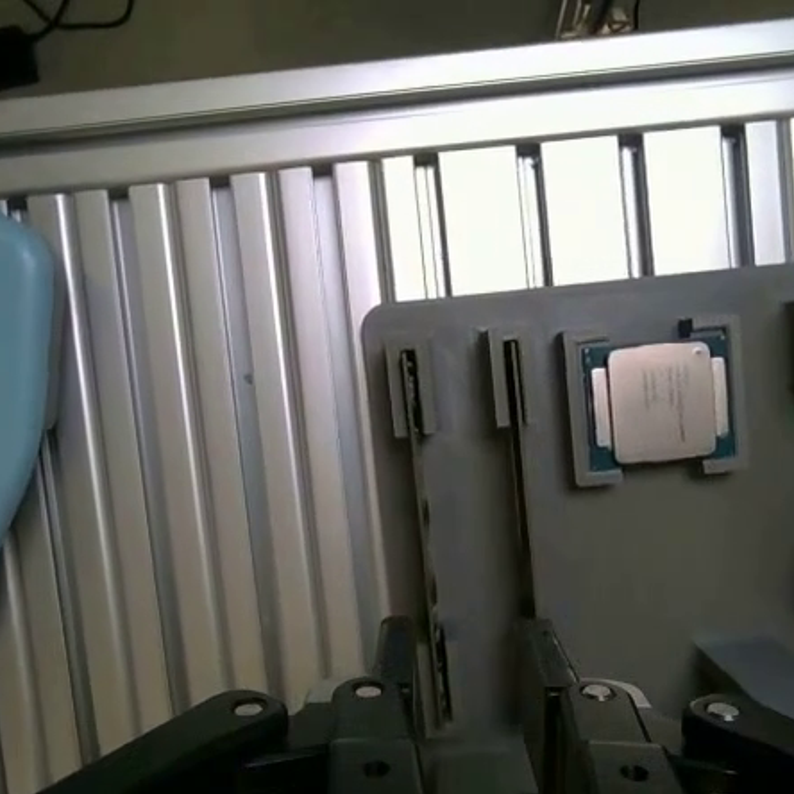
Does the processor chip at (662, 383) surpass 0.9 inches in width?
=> yes
